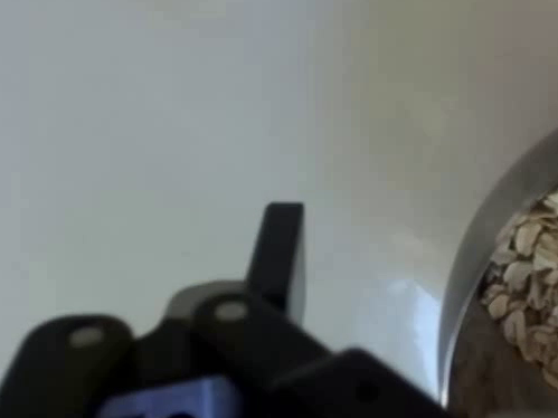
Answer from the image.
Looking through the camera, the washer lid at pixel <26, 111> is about 207mm away.
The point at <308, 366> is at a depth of 100mm.
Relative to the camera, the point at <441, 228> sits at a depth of 225mm.
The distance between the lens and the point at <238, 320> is 117mm.
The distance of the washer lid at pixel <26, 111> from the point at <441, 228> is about 112mm.
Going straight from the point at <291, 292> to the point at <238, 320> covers 16mm.
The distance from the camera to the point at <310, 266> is 228mm.
